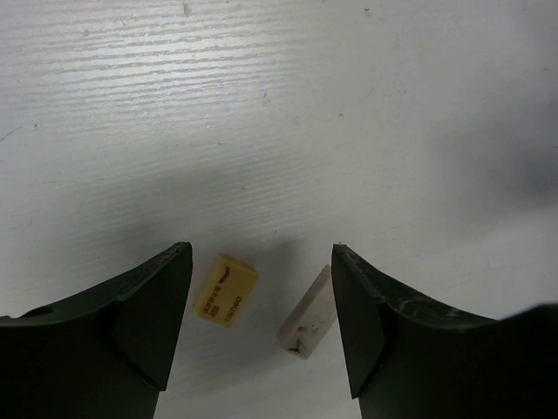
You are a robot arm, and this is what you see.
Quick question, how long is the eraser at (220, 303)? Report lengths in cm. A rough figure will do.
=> Approx. 3 cm
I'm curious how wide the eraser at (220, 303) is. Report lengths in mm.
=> Approx. 23 mm
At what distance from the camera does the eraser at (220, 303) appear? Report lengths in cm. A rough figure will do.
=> Approx. 17 cm
